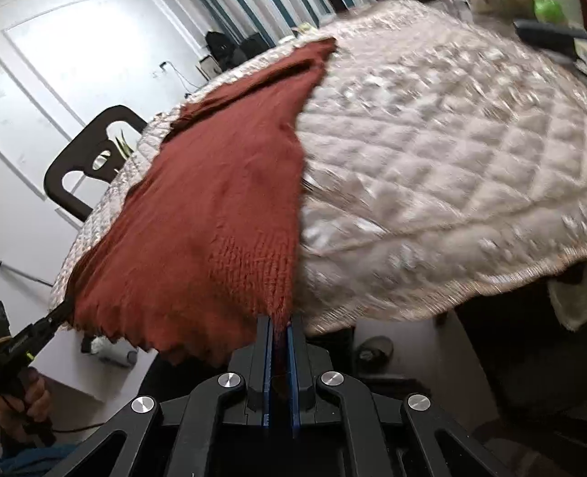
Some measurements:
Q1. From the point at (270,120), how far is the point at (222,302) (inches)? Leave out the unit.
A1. 7.5

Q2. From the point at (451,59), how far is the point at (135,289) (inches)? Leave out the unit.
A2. 15.1

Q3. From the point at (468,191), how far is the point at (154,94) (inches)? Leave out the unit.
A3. 111.5

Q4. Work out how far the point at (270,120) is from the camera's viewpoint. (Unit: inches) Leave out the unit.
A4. 10.4

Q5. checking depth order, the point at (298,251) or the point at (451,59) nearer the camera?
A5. point at (298,251)

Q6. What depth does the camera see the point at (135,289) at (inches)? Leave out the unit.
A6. 7.9

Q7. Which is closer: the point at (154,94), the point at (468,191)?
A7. point at (468,191)

